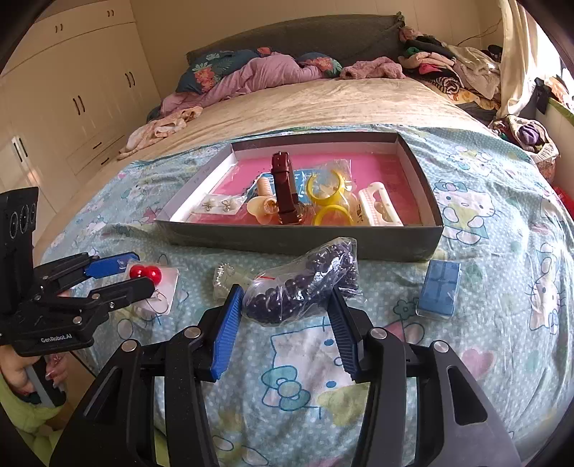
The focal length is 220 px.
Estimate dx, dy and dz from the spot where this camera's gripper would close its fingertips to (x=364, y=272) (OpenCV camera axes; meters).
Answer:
(0.068, -0.005, 0.053)

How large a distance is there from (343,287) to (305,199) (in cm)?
16.1

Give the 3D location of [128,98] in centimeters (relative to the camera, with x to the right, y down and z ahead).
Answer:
(-183.4, -161.5, 170.9)

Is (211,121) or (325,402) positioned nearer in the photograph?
(325,402)

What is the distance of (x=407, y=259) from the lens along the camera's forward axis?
0.564ft

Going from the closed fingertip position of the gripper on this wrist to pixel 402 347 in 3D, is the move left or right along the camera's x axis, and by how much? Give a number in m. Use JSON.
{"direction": "right", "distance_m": 0.041}

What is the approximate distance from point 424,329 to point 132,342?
7.16 inches

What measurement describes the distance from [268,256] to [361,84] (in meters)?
1.12

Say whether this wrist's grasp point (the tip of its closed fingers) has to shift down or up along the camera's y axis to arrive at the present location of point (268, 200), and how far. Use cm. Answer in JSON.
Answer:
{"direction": "up", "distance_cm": 7.5}

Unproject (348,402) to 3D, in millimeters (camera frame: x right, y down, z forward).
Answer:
(43, 112, 112)

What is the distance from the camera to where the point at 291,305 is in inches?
4.01

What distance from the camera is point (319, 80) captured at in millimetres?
1156

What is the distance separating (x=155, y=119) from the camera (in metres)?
1.14

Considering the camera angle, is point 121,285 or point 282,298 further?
point 121,285

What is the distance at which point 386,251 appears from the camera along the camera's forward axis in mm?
171

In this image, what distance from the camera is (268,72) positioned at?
1.17 meters

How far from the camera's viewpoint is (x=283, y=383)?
134 millimetres

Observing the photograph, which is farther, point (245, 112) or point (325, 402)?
point (245, 112)

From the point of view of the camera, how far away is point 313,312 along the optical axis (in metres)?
0.11

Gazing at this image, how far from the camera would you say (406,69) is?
3.729ft

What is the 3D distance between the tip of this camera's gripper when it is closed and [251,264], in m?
0.09

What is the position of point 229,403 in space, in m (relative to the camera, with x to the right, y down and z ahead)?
(-0.042, 0.127, 0.127)

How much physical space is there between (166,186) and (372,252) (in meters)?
0.40

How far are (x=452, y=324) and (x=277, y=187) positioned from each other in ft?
0.63

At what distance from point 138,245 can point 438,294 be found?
0.35 metres

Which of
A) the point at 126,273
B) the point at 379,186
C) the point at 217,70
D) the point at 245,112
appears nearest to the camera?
the point at 126,273

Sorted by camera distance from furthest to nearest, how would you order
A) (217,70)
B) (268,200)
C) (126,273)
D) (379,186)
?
(217,70)
(268,200)
(379,186)
(126,273)
